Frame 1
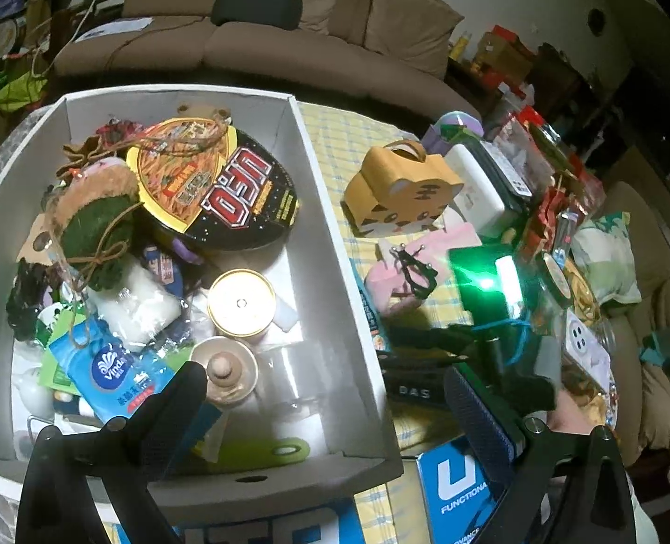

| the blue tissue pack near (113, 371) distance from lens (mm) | 140 |
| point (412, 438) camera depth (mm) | 246 |
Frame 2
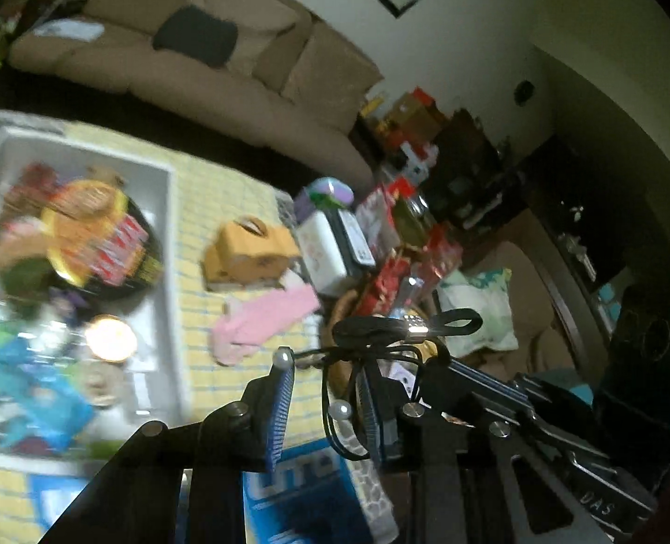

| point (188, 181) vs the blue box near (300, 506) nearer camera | blue box near (300, 506) |
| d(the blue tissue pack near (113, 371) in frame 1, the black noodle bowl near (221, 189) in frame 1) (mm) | 166 |
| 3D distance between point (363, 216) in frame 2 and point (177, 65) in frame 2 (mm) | 953 |
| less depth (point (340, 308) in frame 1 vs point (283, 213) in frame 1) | point (340, 308) in frame 1 |
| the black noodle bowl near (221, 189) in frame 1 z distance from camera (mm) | 222 |
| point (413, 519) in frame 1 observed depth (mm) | 171 |
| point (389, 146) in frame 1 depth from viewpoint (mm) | 320 |
